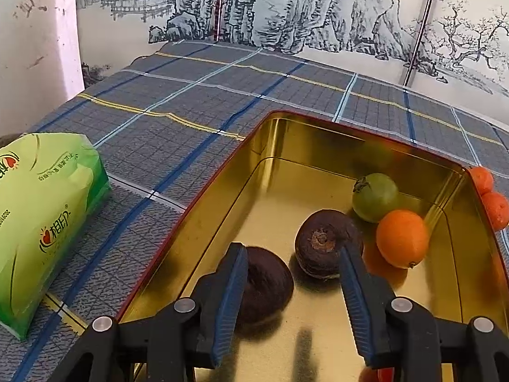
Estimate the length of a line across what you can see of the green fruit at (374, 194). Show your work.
True size ≈ 3.6 cm
Edges: (354, 211), (392, 180)
Size in pixels = √((392 - 354)² + (211 - 180)²) = 49 px
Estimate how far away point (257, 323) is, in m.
0.126
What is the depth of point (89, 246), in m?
0.147
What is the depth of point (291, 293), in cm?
13.8
